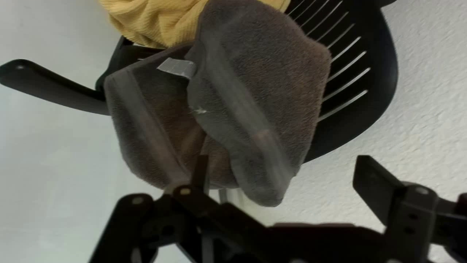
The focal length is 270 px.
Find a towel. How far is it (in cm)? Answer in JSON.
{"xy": [257, 85], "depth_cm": 39.2}
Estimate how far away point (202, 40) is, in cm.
46.2
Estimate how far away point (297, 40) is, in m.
0.368
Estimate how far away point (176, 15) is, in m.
0.497
